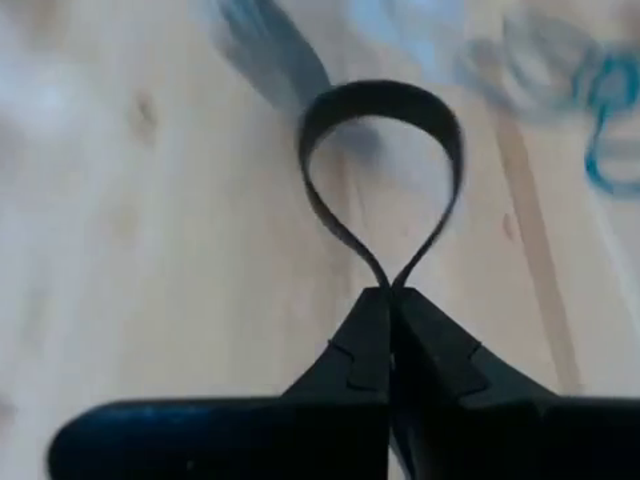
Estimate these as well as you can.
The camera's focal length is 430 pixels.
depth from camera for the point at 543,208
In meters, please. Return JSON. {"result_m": 0.233}
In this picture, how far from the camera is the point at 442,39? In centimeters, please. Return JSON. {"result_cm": 29.5}
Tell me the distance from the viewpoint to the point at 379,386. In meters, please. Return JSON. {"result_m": 0.061}
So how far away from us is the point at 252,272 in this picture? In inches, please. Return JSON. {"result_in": 9.4}
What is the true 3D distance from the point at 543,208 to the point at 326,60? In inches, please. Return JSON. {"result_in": 6.9}
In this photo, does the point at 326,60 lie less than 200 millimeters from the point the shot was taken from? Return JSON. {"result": false}
